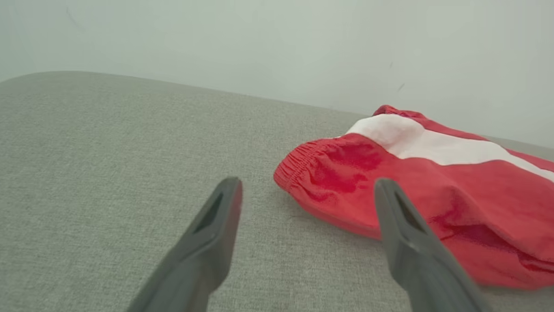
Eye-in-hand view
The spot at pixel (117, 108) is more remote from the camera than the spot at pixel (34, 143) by 6.8 cm.
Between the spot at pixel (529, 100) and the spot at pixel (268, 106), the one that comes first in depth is the spot at pixel (268, 106).
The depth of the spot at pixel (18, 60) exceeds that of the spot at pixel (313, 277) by 40.5 cm.
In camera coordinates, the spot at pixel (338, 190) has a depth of 22.8 cm.
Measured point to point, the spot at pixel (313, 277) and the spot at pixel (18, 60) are 68.1 cm apart.
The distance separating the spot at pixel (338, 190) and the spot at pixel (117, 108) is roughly 25.8 cm.
